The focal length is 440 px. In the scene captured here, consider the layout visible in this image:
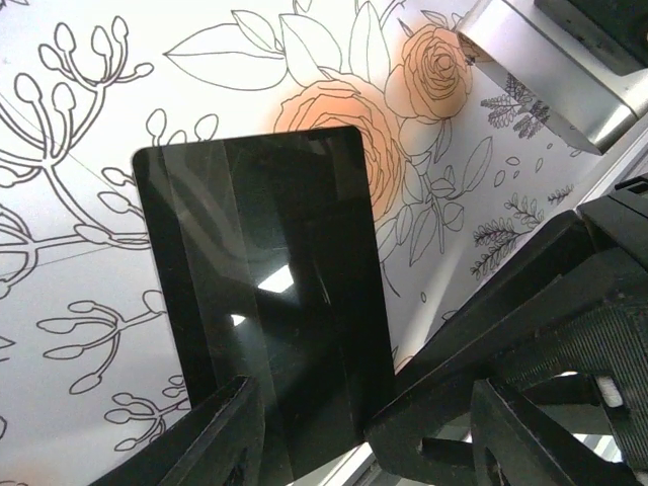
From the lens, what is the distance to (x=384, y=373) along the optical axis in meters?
0.123

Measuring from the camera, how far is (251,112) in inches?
3.86

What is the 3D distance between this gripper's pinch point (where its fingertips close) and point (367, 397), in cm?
2.8

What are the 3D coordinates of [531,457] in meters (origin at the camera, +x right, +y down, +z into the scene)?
(0.029, 0.030, 0.060)

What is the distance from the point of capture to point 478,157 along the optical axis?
0.437 feet

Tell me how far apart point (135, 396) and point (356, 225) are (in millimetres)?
63

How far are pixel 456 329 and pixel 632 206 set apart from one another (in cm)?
5.5

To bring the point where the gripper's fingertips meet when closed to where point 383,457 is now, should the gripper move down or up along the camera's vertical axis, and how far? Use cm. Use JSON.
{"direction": "down", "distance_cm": 2.4}

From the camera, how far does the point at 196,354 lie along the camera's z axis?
9.7 cm

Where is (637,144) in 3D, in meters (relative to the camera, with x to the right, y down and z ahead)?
(0.137, -0.043, 0.179)

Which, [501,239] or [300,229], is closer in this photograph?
[300,229]

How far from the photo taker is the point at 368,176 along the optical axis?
0.375ft

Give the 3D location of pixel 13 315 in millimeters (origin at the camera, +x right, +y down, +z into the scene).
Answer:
(-55, 13, 82)

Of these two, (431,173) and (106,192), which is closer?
(106,192)

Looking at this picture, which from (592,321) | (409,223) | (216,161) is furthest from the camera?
(409,223)

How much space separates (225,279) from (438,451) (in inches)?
2.77

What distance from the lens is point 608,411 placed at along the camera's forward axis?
0.080 m

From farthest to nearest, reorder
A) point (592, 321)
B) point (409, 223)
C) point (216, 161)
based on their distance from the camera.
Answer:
point (409, 223)
point (216, 161)
point (592, 321)

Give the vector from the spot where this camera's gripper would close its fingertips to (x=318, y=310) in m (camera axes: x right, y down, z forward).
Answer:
(-0.011, -0.017, 0.016)

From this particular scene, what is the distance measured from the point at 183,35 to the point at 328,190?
45mm

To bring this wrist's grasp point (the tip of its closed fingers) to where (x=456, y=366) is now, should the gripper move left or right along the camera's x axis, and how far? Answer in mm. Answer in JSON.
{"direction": "right", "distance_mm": 21}

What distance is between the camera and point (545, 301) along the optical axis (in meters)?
0.088

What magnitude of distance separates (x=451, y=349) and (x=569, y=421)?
0.042m

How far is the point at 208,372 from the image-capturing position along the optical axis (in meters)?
0.099

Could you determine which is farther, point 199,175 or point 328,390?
point 328,390

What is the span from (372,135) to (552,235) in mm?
56

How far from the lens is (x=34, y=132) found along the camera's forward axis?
80 millimetres
